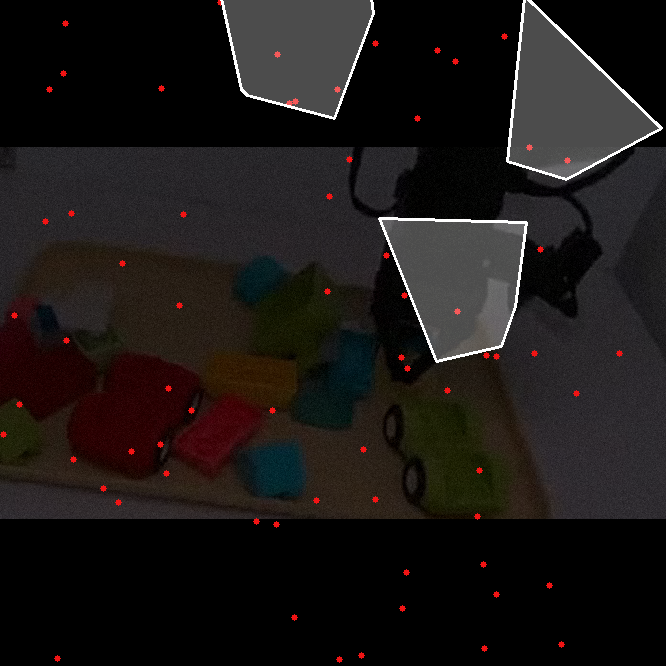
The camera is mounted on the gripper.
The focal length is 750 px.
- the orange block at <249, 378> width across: 36 mm.
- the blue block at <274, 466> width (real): 39 mm.
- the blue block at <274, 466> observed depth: 452 mm.
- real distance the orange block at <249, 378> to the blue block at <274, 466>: 81 mm.
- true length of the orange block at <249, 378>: 61 mm.
